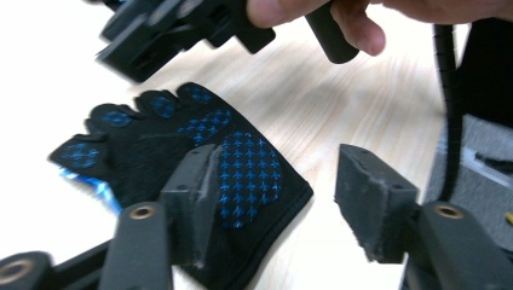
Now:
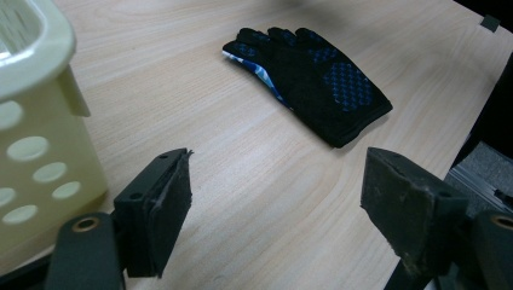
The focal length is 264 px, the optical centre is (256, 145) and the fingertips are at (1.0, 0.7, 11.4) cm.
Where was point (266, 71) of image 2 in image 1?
[111, 190]
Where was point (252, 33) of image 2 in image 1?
[107, 112]
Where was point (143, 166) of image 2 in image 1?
out of view
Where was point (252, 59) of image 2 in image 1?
[90, 172]
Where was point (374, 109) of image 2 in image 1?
[284, 206]
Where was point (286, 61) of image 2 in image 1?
[142, 163]
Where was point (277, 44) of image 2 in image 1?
[142, 123]
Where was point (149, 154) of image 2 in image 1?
out of view
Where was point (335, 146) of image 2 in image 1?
out of view
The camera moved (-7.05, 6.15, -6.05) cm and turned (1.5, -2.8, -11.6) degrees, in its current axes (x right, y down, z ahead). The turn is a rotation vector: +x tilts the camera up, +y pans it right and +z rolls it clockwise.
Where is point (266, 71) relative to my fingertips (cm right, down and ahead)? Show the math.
Same point in image 1: (111, 190)
Lens distortion: small
With the camera's turn undone = (111, 190) rotated by (-1.5, 2.8, 11.6) degrees = (120, 168)
Parallax in x = 120 - 266 = -146 px
Pixels from centre = 120 - 256 = -136 px
Depth = (focal length · move right - pixels from centre · move ahead) / parallax = (264 · (-7.05) - (-136) · (-6.05)) / (-146) = (-1861.2 - 822.8) / (-146) = -2684 / (-146) = 18.4 cm
Right of the camera = (x - centre x) · depth / focal length = (266 - 256) · 18.4 / 264 = 0.7 cm
Down from the camera = (y - centre y) · depth / focal length = (71 - 145) · 18.4 / 264 = -5.2 cm
Offset = (right, down, depth) - fingertips = (0.7, -5.2, 18.4) - (1.0, 0.7, 11.4) = (-0.3, -5.9, 7.0) cm
Is that point where the fingertips would close? no
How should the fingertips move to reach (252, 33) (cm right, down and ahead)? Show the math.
Same point in image 1: (107, 112)
Lens distortion: small
With the camera's turn undone = (107, 112) rotated by (-1.5, 2.8, 11.6) degrees = (133, 93)
Parallax in x = 133 - 252 = -119 px
Pixels from centre = 133 - 256 = -123 px
Depth = (focal length · move right - pixels from centre · move ahead) / parallax = (264 · (-7.05) - (-123) · (-6.05)) / (-119) = (-1861.2 - 744.15) / (-119) = -2605.35 / (-119) = 21.9 cm
Right of the camera = (x - centre x) · depth / focal length = (252 - 256) · 21.9 / 264 = -0.3 cm
Down from the camera = (y - centre y) · depth / focal length = (33 - 145) · 21.9 / 264 = -9.3 cm
Offset = (right, down, depth) - fingertips = (-0.3, -9.3, 21.9) - (1.0, 0.7, 11.4) = (-1.3, -10.0, 10.5) cm
Is that point where the fingertips would close? no
